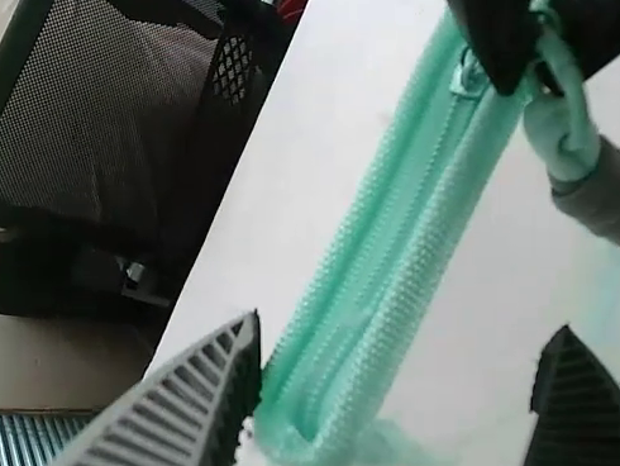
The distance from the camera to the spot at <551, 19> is 11 centimetres.
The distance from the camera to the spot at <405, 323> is 12 centimetres.
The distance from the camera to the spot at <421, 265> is 12 centimetres.
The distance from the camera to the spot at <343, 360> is 12 centimetres.
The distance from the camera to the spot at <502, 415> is 29 centimetres.
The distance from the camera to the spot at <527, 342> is 29 centimetres.
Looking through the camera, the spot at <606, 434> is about 9 centimetres away.
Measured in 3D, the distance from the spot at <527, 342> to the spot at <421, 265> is 20 centimetres.
